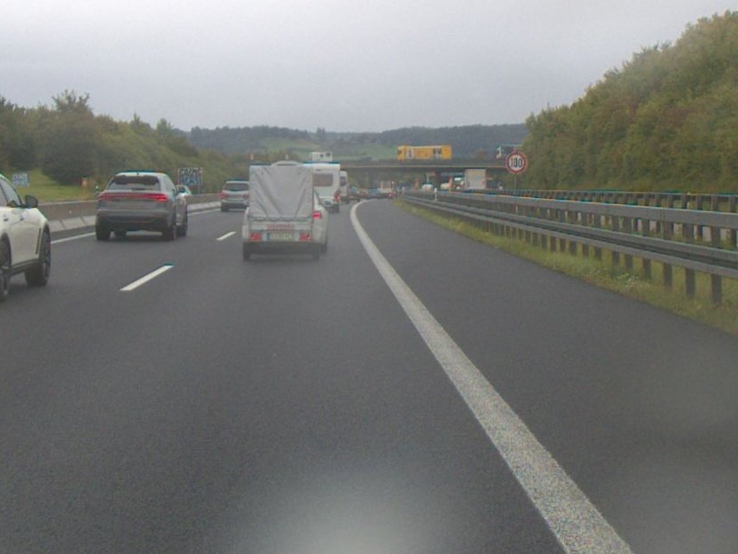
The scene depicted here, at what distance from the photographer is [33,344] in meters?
13.4

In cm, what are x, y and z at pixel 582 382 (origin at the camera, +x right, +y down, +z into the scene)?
(166, 78, 1130)

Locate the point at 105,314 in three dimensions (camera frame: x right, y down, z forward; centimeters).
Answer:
(-302, 41, 1645)

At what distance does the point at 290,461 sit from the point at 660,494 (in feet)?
6.64

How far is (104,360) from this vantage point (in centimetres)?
1239

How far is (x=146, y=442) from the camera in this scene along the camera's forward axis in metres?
8.62

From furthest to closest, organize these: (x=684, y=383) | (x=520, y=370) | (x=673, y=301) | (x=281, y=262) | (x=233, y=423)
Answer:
(x=281, y=262)
(x=673, y=301)
(x=520, y=370)
(x=684, y=383)
(x=233, y=423)

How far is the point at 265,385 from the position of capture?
10.9 meters

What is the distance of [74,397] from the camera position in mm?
10263

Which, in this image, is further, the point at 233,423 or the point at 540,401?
the point at 540,401

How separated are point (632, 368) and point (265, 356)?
10.5 ft

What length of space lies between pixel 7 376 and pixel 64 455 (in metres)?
3.28

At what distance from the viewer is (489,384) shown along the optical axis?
11014 millimetres

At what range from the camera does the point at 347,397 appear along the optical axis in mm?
10465

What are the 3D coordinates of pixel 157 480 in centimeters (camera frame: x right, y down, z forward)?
(-110, 101, 748)

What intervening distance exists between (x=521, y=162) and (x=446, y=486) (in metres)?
43.7

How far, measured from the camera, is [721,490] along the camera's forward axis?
24.4ft

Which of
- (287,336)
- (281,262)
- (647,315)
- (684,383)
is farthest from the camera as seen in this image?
(281,262)

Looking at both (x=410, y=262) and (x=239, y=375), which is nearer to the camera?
(x=239, y=375)

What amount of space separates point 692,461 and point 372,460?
1805 millimetres

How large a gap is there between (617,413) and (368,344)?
4.21 metres

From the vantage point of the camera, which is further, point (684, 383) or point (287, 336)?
point (287, 336)

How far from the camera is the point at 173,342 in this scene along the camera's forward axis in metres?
13.8
